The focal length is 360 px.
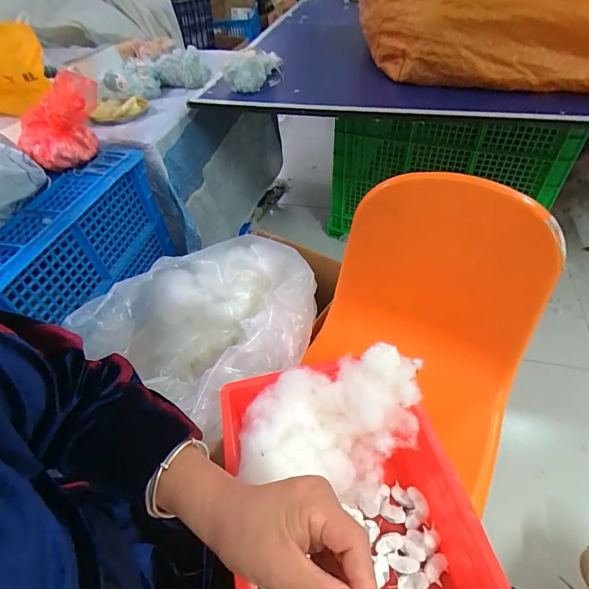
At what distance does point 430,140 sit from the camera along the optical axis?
987 mm

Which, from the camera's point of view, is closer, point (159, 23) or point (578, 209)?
point (159, 23)

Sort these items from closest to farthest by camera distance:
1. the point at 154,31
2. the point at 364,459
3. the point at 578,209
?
the point at 364,459
the point at 154,31
the point at 578,209

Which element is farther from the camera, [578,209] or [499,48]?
[578,209]

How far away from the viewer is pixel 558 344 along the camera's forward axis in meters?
0.99

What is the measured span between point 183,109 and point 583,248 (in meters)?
1.33

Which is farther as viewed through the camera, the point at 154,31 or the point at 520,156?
the point at 154,31

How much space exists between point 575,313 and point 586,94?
23.39 inches

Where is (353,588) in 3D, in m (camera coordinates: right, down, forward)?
(0.036, 0.177, 0.216)

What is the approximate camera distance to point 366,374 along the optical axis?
430 millimetres

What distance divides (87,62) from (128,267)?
50.9 cm

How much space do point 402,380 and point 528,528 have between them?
0.58 metres

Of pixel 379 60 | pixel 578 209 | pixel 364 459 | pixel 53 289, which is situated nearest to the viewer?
pixel 364 459

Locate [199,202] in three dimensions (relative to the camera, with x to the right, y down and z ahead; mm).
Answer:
(-239, -233, 929)

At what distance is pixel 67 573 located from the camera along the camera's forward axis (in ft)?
0.90

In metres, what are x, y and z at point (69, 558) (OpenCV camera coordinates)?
(-0.173, 0.204, 0.278)

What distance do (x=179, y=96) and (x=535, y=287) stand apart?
85.0 cm

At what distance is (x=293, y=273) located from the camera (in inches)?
25.62

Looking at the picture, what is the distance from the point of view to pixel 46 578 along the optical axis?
9.84 inches

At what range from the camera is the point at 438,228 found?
1.837 ft

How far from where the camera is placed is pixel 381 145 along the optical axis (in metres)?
1.02

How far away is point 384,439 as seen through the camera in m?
0.41

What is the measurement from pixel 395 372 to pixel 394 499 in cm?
16.8
